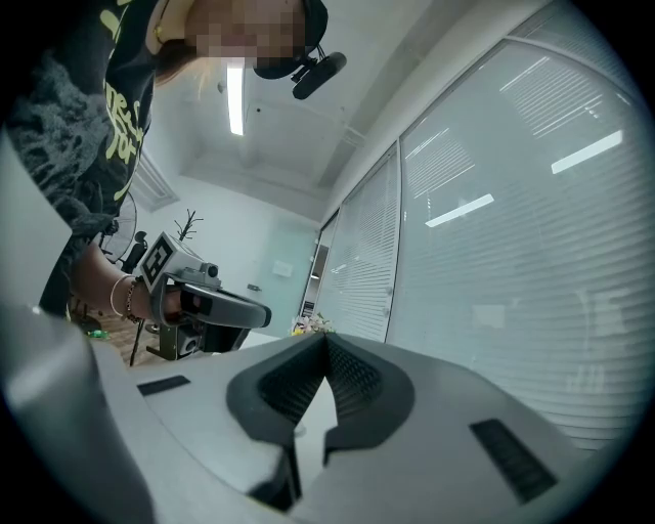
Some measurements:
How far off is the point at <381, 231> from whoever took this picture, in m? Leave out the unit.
0.927
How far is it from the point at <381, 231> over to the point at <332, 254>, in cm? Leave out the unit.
86.1
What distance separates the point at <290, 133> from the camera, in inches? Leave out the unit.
86.0
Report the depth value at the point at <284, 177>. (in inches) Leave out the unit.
116.3
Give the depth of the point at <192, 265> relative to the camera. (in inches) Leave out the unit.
6.7
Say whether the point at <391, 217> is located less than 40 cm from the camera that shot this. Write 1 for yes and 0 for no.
0
